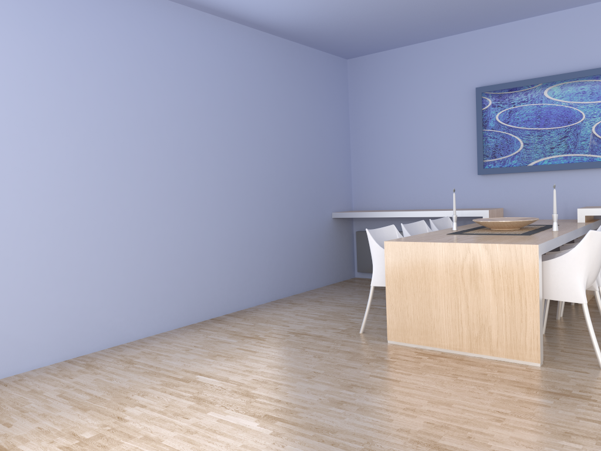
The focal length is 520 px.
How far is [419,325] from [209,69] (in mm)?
2831

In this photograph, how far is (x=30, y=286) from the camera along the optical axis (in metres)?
3.39

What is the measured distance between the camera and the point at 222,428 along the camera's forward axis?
241 cm

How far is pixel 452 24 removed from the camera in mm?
5197

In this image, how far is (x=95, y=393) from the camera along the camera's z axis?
292cm

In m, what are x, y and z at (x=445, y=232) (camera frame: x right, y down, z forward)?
(1.14, 0.06, 4.09)

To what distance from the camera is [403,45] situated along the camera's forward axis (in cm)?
588

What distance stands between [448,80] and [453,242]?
2.91 m

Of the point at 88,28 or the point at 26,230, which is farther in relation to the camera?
the point at 88,28

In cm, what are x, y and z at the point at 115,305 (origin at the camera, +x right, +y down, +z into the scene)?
(-137, 60, 388)

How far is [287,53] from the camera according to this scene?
17.9ft

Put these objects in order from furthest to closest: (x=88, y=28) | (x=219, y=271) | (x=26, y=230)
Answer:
(x=219, y=271) > (x=88, y=28) > (x=26, y=230)

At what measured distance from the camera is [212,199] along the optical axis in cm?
464

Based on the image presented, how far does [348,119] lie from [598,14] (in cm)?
277

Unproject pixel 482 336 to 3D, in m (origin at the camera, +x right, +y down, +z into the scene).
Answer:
(1.13, 0.69, 3.24)

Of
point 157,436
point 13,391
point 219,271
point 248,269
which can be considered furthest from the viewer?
point 248,269

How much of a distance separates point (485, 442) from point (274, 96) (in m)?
3.98

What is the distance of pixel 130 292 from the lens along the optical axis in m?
3.97

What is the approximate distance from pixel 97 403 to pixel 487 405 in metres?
2.01

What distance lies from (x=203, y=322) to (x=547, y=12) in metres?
4.31

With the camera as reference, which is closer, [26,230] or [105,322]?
[26,230]

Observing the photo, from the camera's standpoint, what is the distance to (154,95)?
4.14 metres

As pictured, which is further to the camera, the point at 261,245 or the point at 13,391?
the point at 261,245
